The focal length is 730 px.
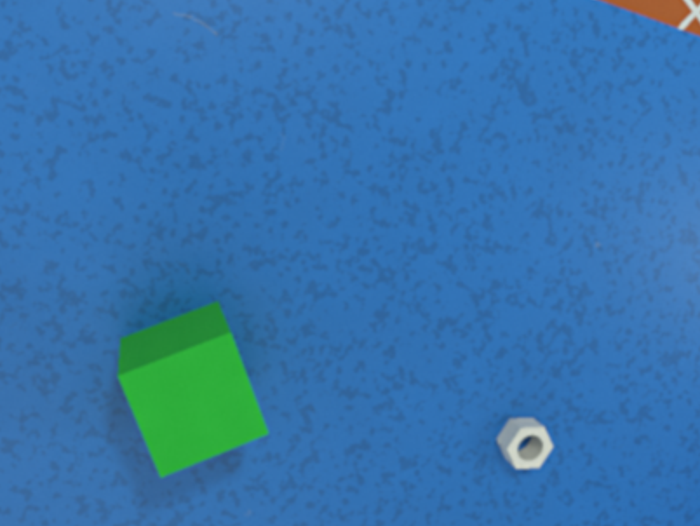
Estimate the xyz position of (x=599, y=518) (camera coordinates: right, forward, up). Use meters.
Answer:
(0.098, 0.306, -0.101)

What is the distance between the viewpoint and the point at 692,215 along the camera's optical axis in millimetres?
287

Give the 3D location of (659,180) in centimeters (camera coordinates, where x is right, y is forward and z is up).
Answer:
(11.2, 28.0, 3.0)

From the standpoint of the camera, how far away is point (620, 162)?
0.899 ft

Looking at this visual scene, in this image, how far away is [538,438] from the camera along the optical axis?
0.925ft

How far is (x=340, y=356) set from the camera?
259 millimetres

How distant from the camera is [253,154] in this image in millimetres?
235

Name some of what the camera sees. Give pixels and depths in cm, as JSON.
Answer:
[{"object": "nut", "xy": [535, 446], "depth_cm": 28.5}, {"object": "cube", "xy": [188, 389], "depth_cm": 21.0}]

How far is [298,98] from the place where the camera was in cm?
23.6

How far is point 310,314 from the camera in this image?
0.829 ft

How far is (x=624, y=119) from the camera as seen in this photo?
10.65 inches

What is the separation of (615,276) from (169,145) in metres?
0.170
